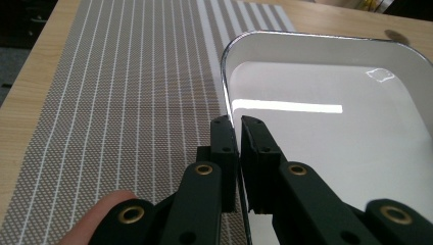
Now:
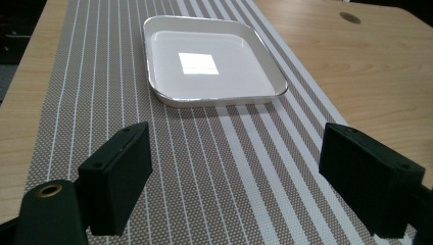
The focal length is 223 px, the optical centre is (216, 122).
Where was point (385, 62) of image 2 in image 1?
out of view
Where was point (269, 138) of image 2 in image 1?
hidden
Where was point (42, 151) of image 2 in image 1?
[16, 215]
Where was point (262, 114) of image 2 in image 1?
hidden
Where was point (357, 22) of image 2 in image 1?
[405, 44]
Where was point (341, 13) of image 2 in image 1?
[386, 31]
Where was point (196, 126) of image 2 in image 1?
hidden
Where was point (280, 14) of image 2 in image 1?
[315, 31]
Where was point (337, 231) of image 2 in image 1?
out of view
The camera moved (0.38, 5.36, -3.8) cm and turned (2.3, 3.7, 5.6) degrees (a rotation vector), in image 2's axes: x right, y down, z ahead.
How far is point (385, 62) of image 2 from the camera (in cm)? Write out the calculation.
Same point in image 1: out of view, so can't triangulate
Estimated depth ≈ 37.5 cm
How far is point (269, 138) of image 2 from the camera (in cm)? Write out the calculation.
Same point in image 1: hidden, so can't triangulate
Estimated depth ≈ 21.7 cm
